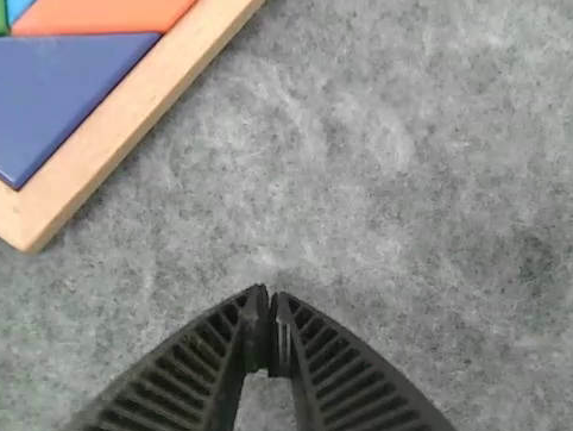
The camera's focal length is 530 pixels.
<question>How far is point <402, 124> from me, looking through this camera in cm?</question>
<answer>14.6 cm</answer>
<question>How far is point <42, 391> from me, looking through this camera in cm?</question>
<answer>12.8 cm</answer>
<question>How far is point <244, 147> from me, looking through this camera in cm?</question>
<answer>14.0 cm</answer>
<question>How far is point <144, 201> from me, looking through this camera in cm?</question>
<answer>13.5 cm</answer>
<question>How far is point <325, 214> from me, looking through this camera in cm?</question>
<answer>14.1 cm</answer>
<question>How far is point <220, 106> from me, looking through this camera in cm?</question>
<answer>14.0 cm</answer>
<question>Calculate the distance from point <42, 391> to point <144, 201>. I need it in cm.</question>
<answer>5.0 cm</answer>
